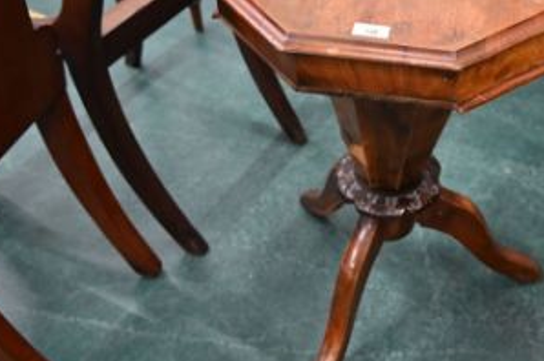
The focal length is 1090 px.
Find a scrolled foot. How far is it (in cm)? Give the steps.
Pixel: (477, 236)
Edge pixels: (431, 203), (535, 281)
Size in pixels = sqrt((535 - 431)**2 + (281 - 203)**2) = 130 px
Actual size ~ 20.3 cm
Distance from the camera = focal length * actual size / size in pixels = 1090 * 20.3 / 130 = 170.2 cm
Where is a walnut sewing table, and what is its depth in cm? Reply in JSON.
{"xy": [397, 41], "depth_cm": 122.8}
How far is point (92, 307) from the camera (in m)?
1.780
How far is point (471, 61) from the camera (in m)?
1.222
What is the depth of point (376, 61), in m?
1.226
